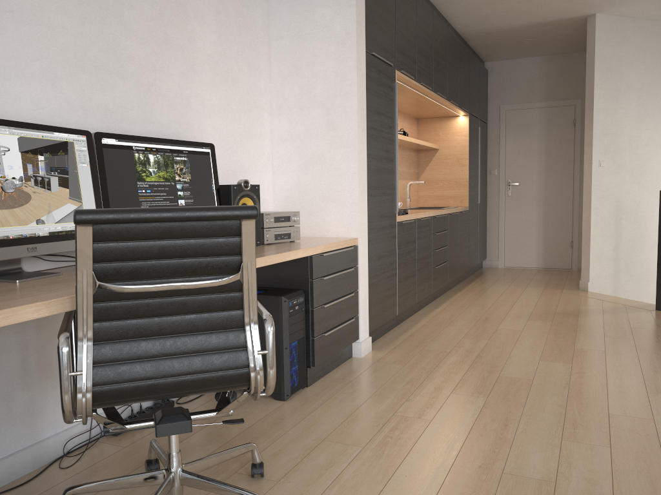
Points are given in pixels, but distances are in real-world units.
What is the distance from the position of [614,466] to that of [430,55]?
3736mm

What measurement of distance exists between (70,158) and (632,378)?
2.95m

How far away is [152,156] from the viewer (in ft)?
8.29

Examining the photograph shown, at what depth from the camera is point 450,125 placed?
257 inches

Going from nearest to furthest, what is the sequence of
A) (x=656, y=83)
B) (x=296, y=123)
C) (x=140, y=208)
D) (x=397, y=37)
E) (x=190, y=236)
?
1. (x=140, y=208)
2. (x=190, y=236)
3. (x=296, y=123)
4. (x=397, y=37)
5. (x=656, y=83)

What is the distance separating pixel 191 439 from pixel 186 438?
0.02 meters

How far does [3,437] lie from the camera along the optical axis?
2057 mm

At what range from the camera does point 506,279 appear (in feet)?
21.7

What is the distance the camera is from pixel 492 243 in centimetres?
765

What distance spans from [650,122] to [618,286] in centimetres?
171

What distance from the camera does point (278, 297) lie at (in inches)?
110

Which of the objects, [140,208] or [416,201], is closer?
[140,208]

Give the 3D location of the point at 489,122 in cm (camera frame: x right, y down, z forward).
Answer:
(209, -165, 753)

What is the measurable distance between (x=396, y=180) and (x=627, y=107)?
3.08 m

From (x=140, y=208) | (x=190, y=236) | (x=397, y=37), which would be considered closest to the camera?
(x=140, y=208)

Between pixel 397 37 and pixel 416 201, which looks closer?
pixel 397 37

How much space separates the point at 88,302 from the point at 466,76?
5575 millimetres

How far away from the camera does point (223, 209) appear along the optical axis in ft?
4.94

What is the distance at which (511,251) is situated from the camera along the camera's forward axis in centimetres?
756

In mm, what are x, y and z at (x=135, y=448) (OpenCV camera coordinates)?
(-796, 820, 2333)

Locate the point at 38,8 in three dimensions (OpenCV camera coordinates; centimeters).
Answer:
(-109, -90, 214)

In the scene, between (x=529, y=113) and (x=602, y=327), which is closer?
(x=602, y=327)

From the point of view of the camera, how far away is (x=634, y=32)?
18.6ft
